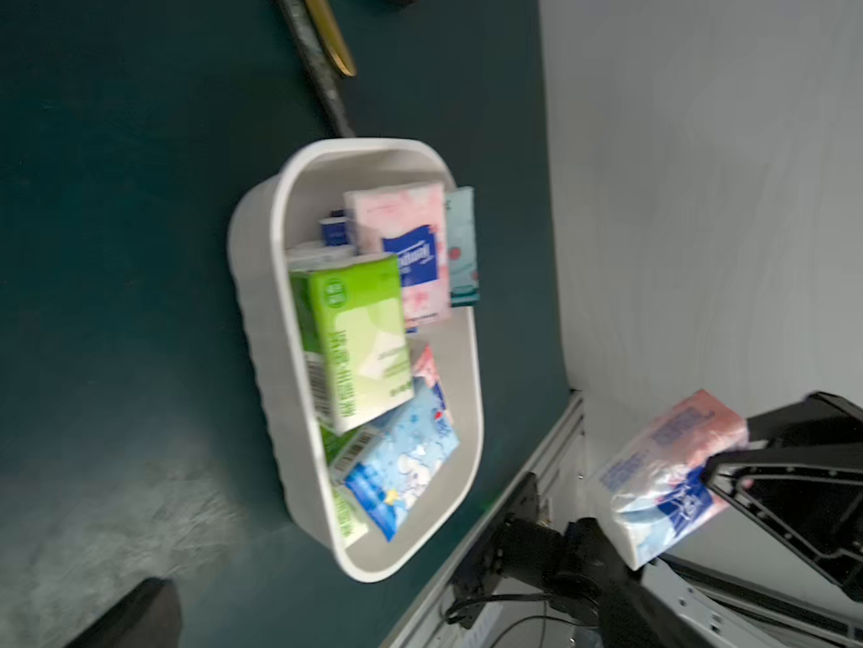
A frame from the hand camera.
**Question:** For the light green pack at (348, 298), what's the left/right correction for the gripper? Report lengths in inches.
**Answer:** It comes to 0.8 inches left.

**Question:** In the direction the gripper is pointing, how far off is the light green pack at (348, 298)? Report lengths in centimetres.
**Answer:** 13.2 centimetres.

